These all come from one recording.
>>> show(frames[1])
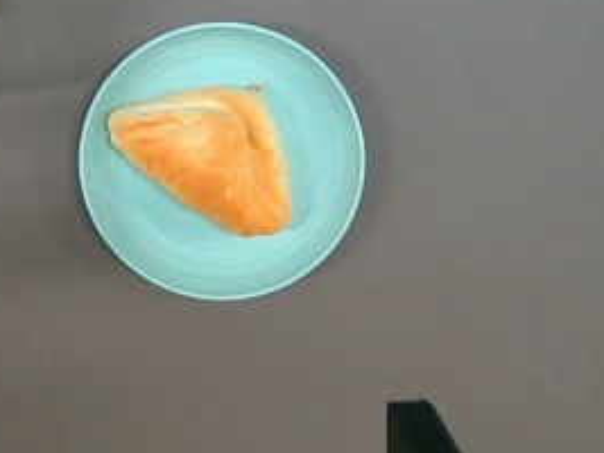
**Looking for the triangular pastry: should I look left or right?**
left

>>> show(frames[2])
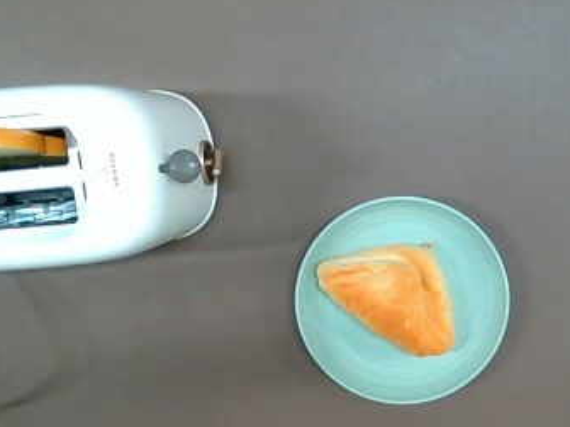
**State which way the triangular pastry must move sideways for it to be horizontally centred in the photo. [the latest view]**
left

